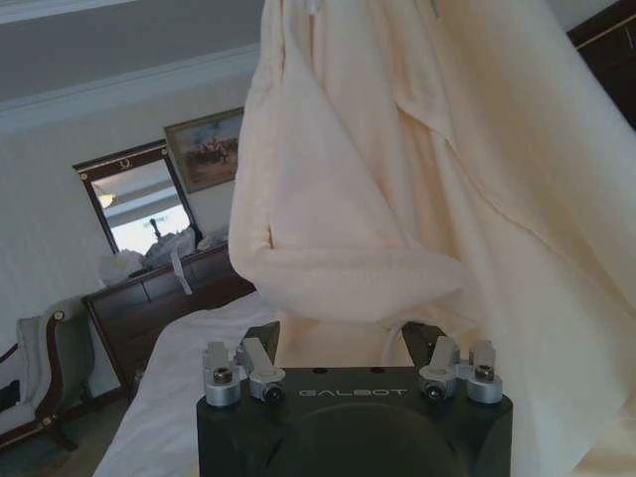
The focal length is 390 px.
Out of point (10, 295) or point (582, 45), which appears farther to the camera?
point (10, 295)

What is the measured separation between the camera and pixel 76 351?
107.87 inches

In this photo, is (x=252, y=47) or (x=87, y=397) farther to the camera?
(x=252, y=47)

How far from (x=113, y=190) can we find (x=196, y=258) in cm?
97.7

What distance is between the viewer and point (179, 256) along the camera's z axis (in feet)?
9.679

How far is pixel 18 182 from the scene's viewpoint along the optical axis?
3.058 metres

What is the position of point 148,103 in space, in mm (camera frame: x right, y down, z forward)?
(-1488, -1213, 3375)

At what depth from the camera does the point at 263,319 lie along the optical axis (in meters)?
1.152

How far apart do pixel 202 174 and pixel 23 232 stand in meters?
1.452

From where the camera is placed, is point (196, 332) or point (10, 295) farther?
point (10, 295)

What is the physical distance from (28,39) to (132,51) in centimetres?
69.4

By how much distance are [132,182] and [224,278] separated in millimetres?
1167

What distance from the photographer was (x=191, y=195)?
344.1cm

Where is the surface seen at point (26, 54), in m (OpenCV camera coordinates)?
(-1.934, -1.248, 2.558)

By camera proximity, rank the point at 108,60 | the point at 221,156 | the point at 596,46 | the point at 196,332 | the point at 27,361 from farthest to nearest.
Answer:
the point at 221,156, the point at 108,60, the point at 27,361, the point at 596,46, the point at 196,332

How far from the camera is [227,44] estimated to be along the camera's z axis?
11.215 feet

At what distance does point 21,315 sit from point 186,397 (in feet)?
10.390

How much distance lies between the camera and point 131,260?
9.886ft

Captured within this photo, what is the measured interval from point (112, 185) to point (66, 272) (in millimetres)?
795

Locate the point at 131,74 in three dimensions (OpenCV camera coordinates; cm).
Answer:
(-159.6, -143.7, 329.0)

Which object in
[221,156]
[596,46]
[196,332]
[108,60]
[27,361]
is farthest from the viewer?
[221,156]

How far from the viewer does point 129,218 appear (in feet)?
10.678

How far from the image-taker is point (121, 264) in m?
2.962
